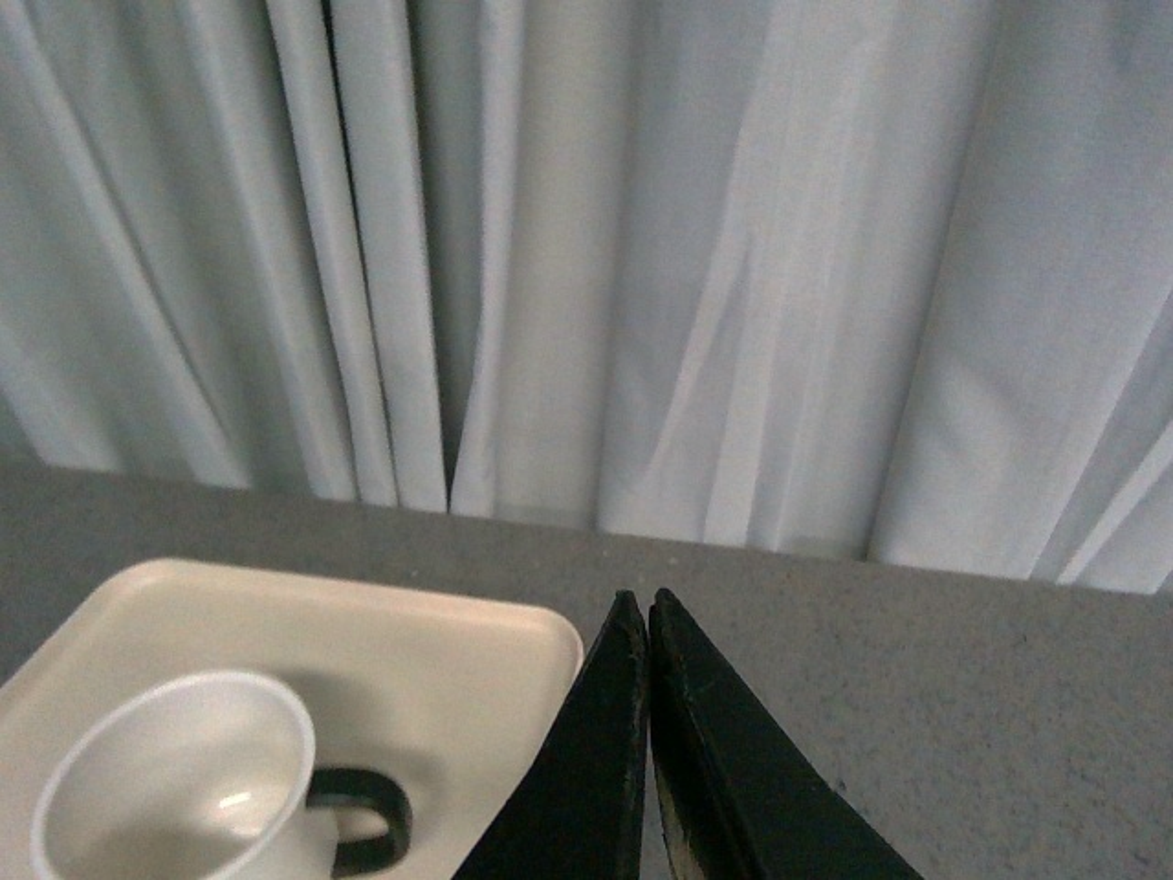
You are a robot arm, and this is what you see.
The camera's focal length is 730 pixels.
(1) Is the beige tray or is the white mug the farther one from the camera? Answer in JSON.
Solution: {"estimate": "beige tray"}
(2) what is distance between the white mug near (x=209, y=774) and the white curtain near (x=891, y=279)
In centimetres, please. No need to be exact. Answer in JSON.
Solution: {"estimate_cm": 43}
